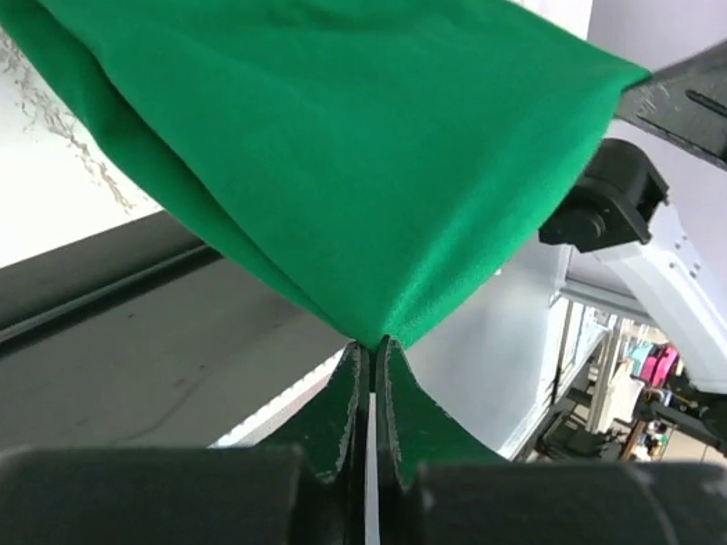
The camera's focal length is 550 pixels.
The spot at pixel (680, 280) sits 17.5 in from the camera.
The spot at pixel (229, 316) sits 12.4 in from the camera.
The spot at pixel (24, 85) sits 8.1 in from the camera.
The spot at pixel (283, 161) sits 6.6 in from the camera.
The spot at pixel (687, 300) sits 17.6 in from the camera.
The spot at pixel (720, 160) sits 10.8 in from the camera.
